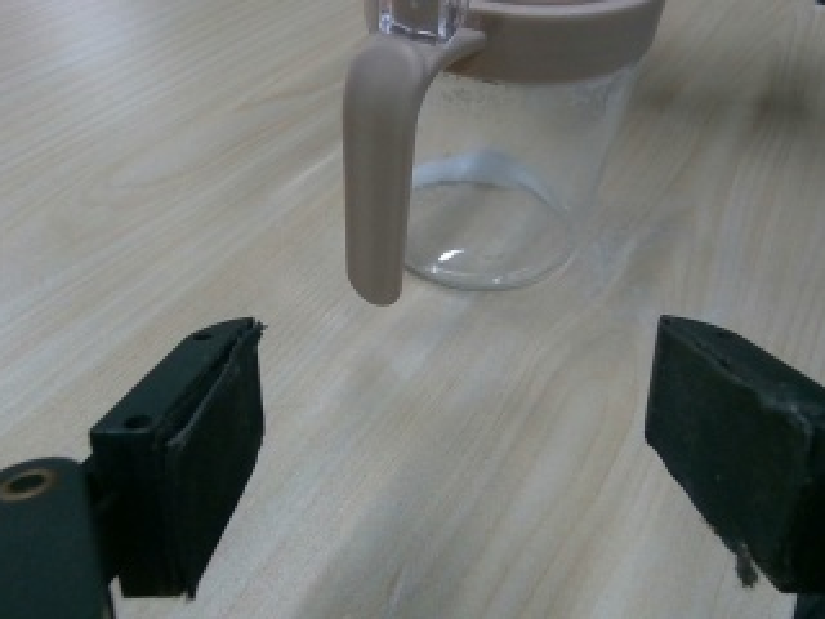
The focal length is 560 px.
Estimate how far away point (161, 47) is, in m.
0.304
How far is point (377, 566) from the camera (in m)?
0.135
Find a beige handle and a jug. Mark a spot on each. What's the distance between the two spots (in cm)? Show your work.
Beige handle: pixel (398, 63), depth: about 11.6 cm
Jug: pixel (470, 171), depth: about 16.0 cm
Offset across the image: about 2.3 cm
Depth offset = 16.0 - 11.6 = 4.4 cm
Distance = sqrt(offset across the image^2 + depth offset^2) = sqrt(2.3^2 + 4.4^2) = 5.0 cm
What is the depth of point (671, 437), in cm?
9.2
